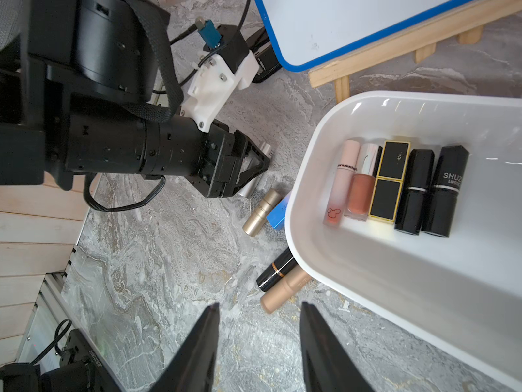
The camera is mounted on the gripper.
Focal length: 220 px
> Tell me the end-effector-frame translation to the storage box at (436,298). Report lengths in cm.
In the gripper's frame, the offset from the fingertips to the storage box at (436,298) is 15.0 cm to the right, 7.7 cm down and 7.4 cm forward.
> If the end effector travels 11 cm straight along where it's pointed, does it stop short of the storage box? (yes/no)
No
